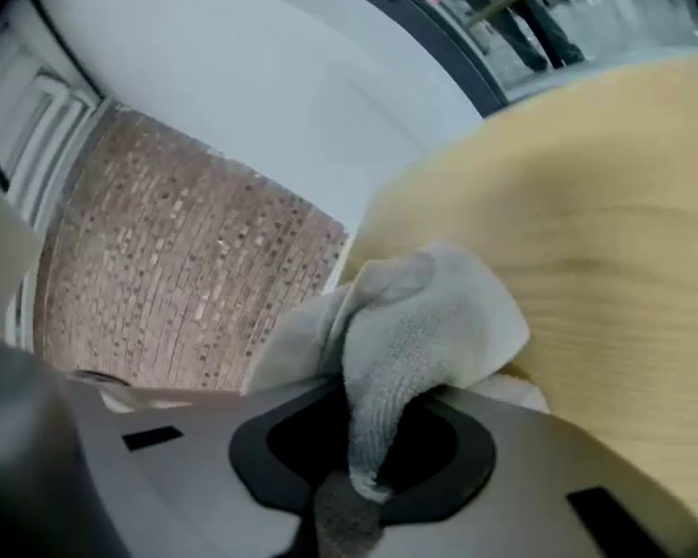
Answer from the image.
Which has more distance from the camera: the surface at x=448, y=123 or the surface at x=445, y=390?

the surface at x=448, y=123

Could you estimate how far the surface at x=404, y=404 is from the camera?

about 7 centimeters

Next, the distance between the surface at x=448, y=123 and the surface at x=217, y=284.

about 143 centimeters

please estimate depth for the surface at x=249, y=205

about 122 centimeters

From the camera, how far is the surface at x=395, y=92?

about 38 centimeters

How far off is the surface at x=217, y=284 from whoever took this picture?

about 119 centimeters

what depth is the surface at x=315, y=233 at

about 143 centimeters

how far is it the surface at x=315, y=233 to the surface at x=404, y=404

about 144 centimeters

